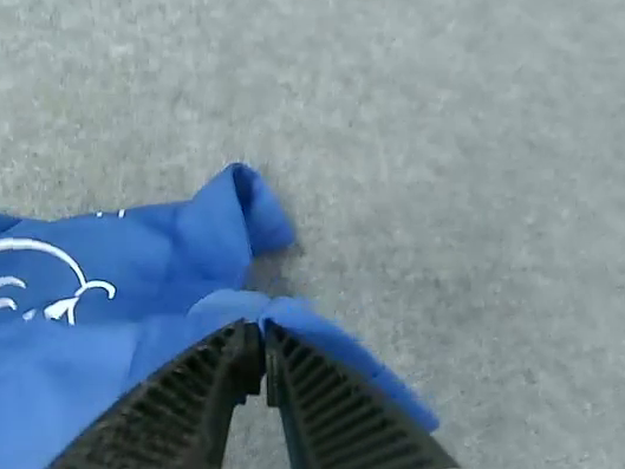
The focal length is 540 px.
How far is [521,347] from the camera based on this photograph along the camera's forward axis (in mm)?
385

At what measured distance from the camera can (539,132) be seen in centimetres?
44.0

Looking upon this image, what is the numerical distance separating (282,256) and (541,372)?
0.198m

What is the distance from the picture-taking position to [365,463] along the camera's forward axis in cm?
8.3

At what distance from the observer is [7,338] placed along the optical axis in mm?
258

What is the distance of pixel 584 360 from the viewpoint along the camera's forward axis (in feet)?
1.285

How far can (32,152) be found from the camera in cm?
35.3

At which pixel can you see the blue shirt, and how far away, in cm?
(71, 318), 27.1 cm

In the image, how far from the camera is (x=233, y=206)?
0.292 meters

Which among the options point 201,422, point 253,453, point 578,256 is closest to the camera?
point 201,422

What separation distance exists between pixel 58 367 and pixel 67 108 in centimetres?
19.4

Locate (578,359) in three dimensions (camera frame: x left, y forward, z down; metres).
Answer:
(-0.189, 0.391, 0.089)

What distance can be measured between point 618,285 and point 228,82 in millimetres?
328

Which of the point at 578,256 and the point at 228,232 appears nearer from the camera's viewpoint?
the point at 228,232

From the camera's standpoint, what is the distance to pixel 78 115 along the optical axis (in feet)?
1.201

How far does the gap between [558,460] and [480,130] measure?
243 millimetres

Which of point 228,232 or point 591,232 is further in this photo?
point 591,232

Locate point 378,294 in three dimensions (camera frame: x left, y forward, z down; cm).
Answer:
(-4.6, 37.4, 4.2)
